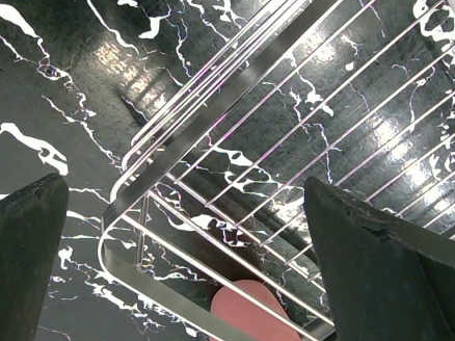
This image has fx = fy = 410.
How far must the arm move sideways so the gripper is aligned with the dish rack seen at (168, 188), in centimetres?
1.6 centimetres left
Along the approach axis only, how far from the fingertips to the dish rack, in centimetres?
7.6 centimetres
